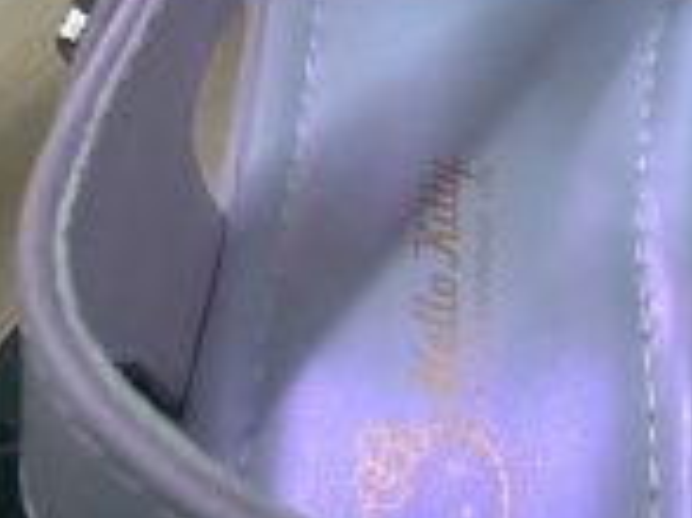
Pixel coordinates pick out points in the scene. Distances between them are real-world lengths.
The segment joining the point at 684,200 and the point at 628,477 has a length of 0.029 m.
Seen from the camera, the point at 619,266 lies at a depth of 0.100 m.
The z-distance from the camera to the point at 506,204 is 0.103 m.
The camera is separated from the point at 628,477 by 0.091 m.
